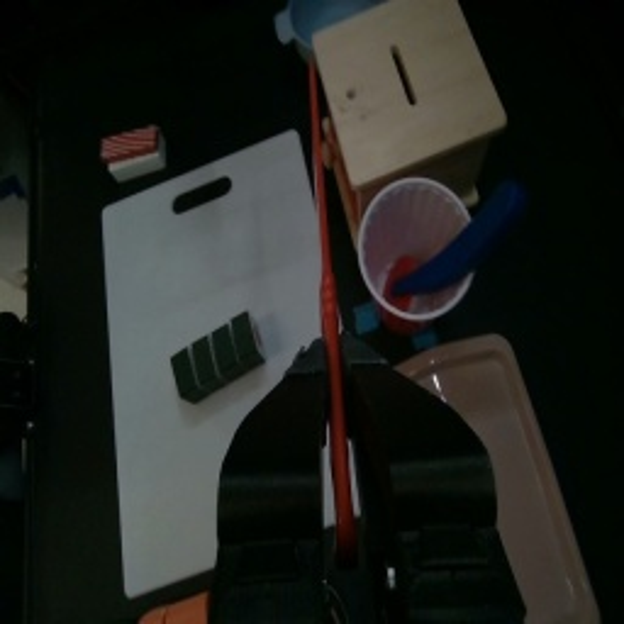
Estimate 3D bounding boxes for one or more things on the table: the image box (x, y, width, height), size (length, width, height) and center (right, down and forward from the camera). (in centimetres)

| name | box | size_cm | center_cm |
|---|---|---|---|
| red and white block | [100, 124, 66, 56] | [8.1, 3.4, 3.2] | [-23.7, -15.7, 51.4] |

